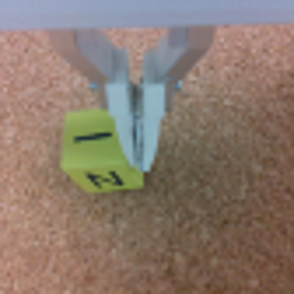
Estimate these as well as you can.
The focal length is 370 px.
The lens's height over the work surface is 20.0 cm.
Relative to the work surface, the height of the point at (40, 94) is 0.0 cm.
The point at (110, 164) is 4.7 cm above the work surface.
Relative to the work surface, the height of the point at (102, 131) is 4.5 cm.
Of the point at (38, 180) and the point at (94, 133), the point at (94, 133) is higher.
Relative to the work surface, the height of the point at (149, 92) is 3.4 cm.
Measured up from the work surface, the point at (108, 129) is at 4.2 cm.
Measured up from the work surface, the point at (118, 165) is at 4.4 cm.
